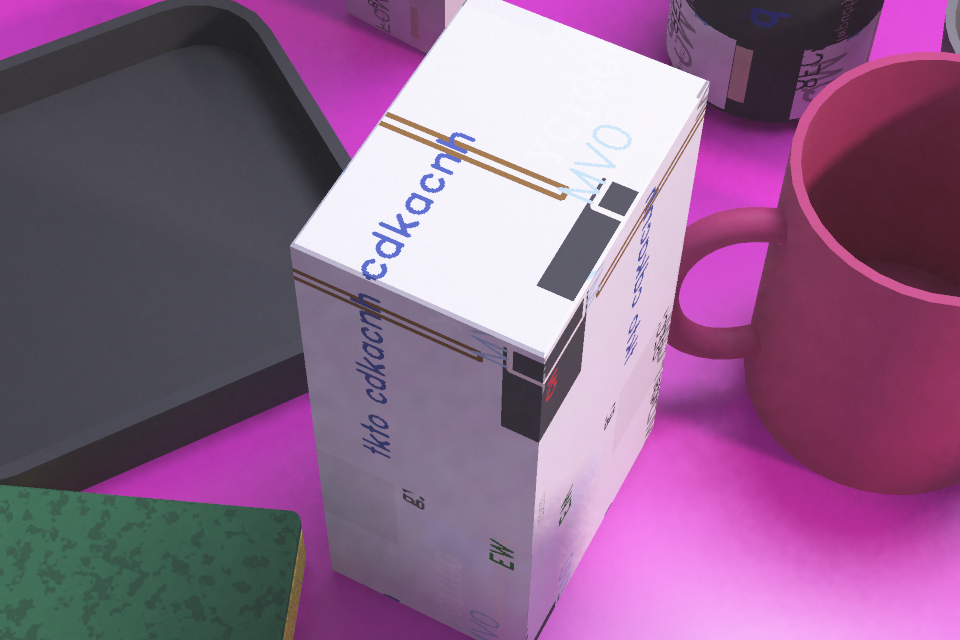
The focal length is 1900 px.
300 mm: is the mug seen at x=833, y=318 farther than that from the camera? Yes.
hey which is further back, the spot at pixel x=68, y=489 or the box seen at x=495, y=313 spot at pixel x=68, y=489
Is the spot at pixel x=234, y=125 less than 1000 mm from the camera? Yes.
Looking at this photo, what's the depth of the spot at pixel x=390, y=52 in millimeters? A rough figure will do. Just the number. 683
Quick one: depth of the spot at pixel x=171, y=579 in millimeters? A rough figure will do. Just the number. 537
